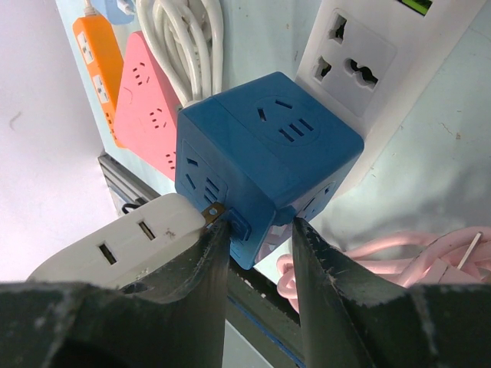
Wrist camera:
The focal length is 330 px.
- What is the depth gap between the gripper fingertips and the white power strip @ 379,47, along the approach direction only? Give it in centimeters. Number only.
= 3.9
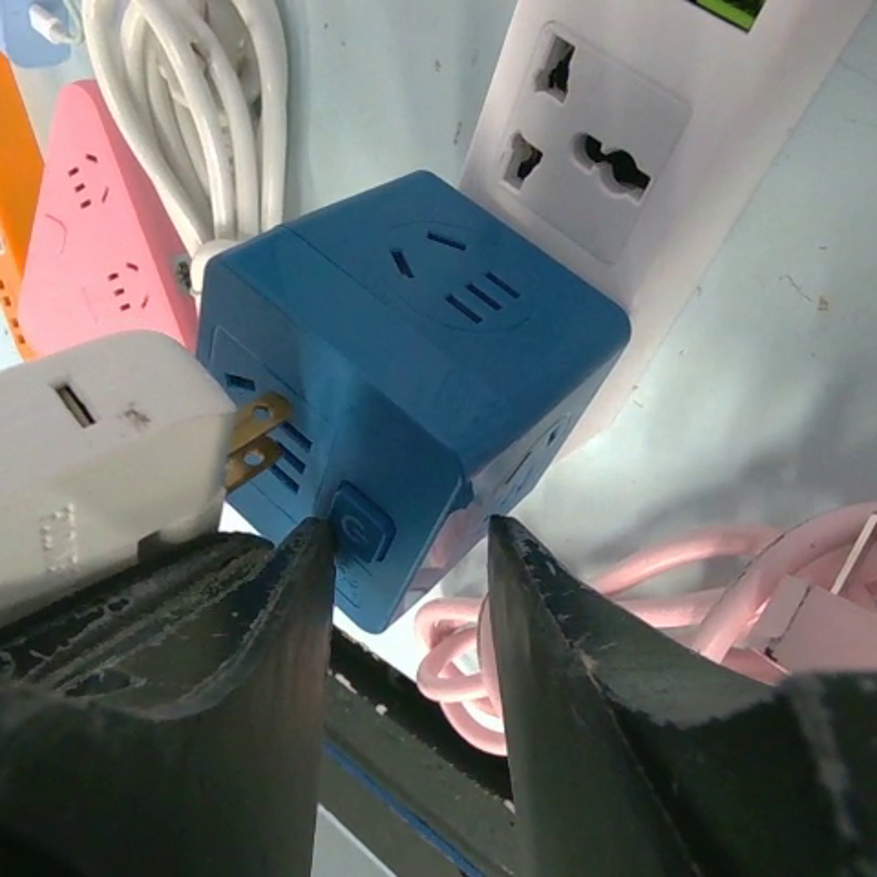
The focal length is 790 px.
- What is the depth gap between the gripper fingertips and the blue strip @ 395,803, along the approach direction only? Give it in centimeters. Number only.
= 2.5
